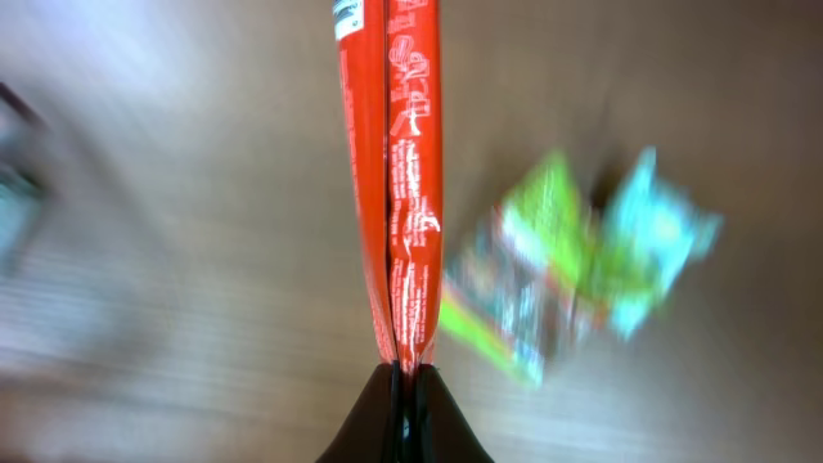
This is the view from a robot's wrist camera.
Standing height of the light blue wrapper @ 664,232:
4.4 centimeters
